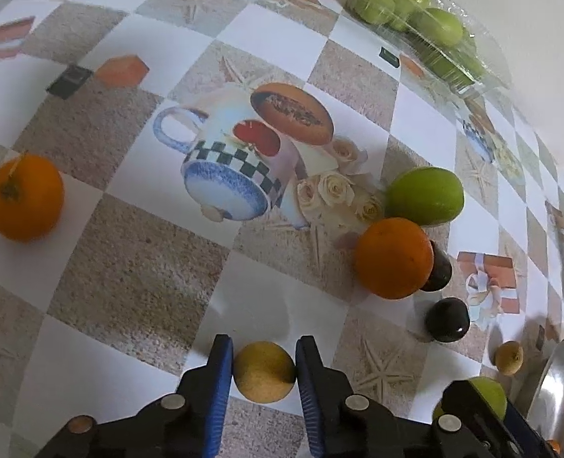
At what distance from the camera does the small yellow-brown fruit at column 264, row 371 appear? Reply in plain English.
Around 4.0 inches.
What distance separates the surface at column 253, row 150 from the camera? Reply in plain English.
6.2 inches.
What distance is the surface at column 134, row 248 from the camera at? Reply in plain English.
Approximately 4.9 inches.
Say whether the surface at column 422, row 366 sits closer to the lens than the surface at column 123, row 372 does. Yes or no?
No.
